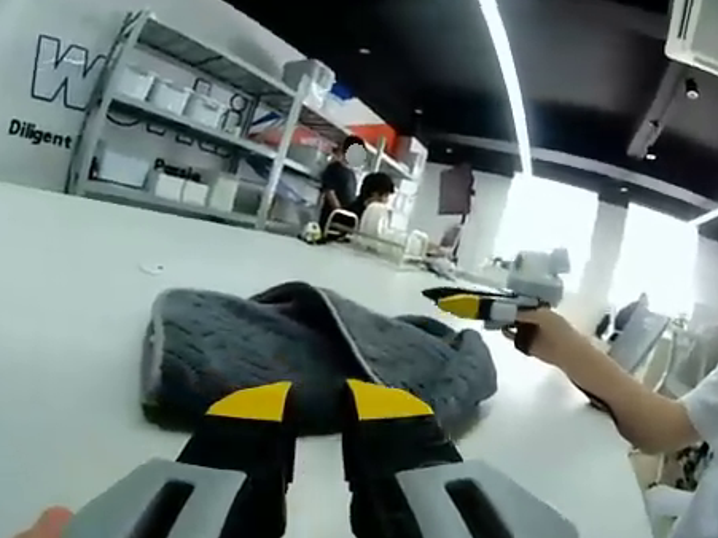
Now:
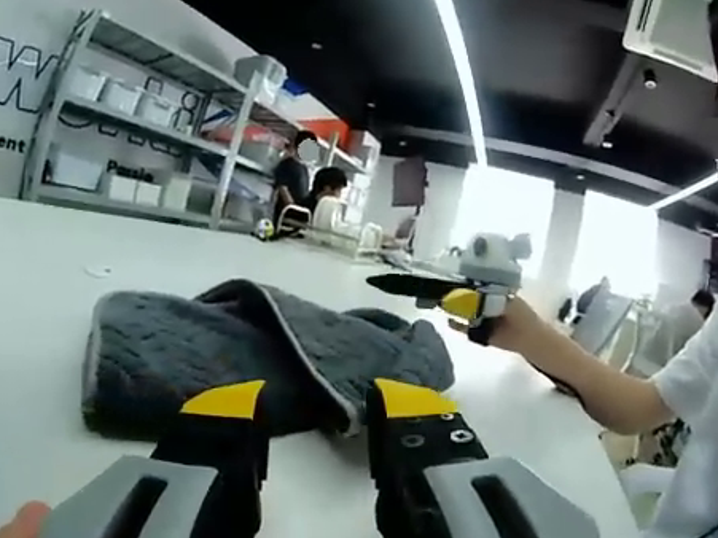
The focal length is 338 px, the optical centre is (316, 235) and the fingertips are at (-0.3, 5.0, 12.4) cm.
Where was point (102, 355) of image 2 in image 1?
[166, 350]
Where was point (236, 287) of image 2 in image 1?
[292, 289]
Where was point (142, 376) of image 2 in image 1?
[204, 372]
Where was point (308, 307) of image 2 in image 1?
[362, 312]
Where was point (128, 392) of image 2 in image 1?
[192, 387]
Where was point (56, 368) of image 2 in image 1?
[111, 362]
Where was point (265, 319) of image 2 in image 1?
[322, 321]
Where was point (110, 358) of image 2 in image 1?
[174, 354]
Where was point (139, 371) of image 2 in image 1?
[202, 367]
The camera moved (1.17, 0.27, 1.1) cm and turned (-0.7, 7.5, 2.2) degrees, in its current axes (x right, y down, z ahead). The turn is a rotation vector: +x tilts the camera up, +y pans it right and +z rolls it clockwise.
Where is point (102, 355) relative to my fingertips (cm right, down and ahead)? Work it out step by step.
Match in image 1: (166, 350)
Lens distortion: too large to triangulate
Depth by eye: about 15.3 cm
Right of the camera: about -12.0 cm
Down from the camera: about 6.8 cm
From the fingertips = (right, down, depth) - fingertips = (-12.0, 6.8, 15.3) - (-0.3, 5.0, 12.4) = (-11.7, 1.8, 2.9) cm
Between the fingers? no
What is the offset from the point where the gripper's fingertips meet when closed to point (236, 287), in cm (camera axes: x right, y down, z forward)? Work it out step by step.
Match in image 1: (292, 289)
Lens distortion: too large to triangulate
Depth by eye: about 28.2 cm
Right of the camera: about -6.9 cm
Down from the camera: about 4.5 cm
From the fingertips = (right, down, depth) - fingertips = (-6.9, 4.5, 28.2) - (-0.3, 5.0, 12.4) = (-6.6, -0.5, 15.8) cm
Between the fingers? no
